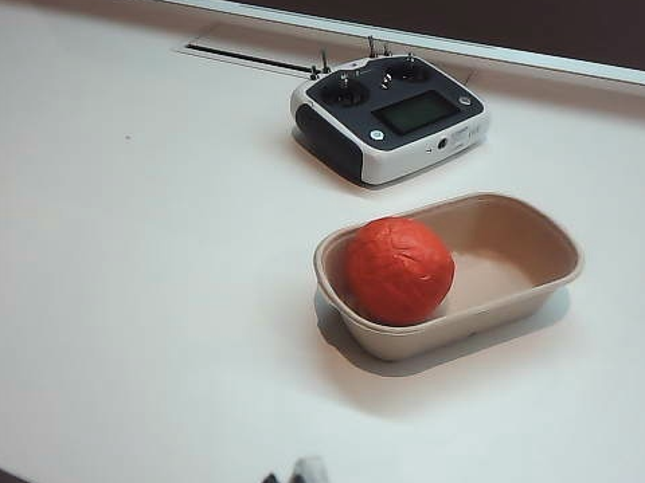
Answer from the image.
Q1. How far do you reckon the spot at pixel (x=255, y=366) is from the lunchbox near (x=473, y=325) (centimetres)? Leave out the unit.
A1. 14.9

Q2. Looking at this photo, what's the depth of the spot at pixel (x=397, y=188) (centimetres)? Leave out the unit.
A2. 57.4

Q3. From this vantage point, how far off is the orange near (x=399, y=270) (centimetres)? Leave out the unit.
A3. 39.1

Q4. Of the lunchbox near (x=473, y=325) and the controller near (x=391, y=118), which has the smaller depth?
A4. lunchbox

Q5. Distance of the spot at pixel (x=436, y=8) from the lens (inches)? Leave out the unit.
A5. 30.6

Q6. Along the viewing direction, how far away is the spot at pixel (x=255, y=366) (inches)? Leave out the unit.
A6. 16.2

